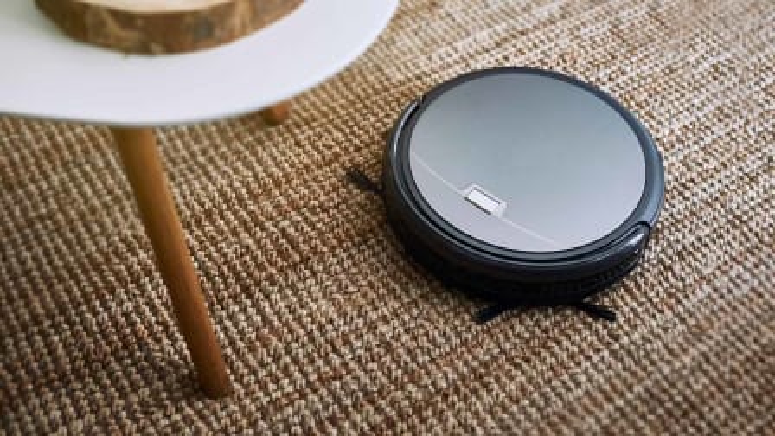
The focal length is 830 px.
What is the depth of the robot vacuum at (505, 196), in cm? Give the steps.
Endpoints: (347, 174), (663, 174)
Real size ≈ 37.2 cm
Apparent size = 663 - 347 = 316 px
Depth = focal length * real size / apparent size = 830 * 37.2 / 316 = 97.7 cm
